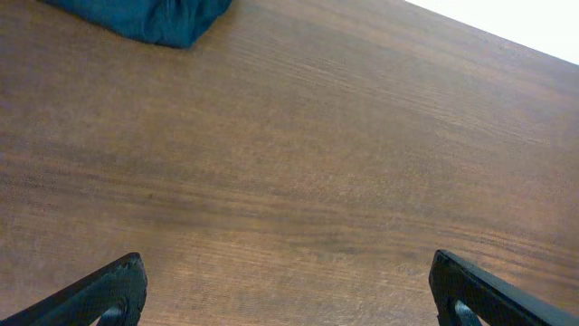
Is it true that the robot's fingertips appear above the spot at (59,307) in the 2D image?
yes
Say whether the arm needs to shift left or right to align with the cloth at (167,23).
left
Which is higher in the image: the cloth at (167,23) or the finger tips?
the cloth at (167,23)
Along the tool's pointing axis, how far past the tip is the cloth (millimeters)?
204 millimeters
